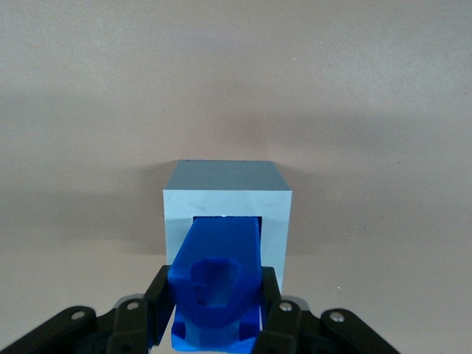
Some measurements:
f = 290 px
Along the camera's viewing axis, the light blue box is 20.2 cm out.
